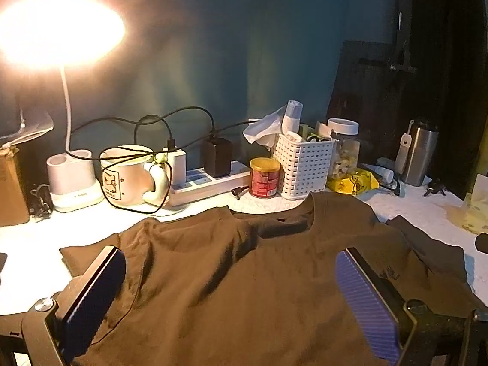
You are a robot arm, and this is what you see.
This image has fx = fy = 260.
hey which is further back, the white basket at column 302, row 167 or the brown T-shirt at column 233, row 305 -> My answer is the white basket.
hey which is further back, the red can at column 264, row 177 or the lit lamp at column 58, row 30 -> My answer is the red can.
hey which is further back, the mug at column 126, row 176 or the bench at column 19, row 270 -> My answer is the mug.
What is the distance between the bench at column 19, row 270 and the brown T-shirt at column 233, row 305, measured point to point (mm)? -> My estimate is 287 millimetres.
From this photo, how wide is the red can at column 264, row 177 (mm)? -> About 54 millimetres.
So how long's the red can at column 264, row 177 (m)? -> My estimate is 0.077 metres.
